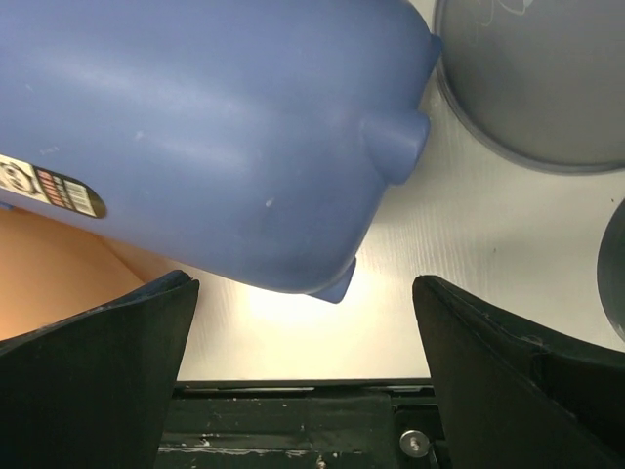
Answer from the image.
Question: If I'm looking through this camera, how far away is point (616,109)? No need to be exact.
Answer: 0.20 metres

Question: Please compute the straight-line distance between point (616,109) and point (313,16). No need to be exact.
Answer: 0.16 metres

Question: From this vantage point, how far off is point (436,154)? No need to be exact.
Answer: 0.35 metres

Question: In this picture, how far from the camera is point (284,58)? No need to be exact.
Answer: 0.15 metres

Question: What distance is point (273,343) from the camera at? No need to be exact.
Answer: 0.41 metres

Question: What's the camera's distance to point (255,159)? No need to be exact.
Answer: 0.16 metres

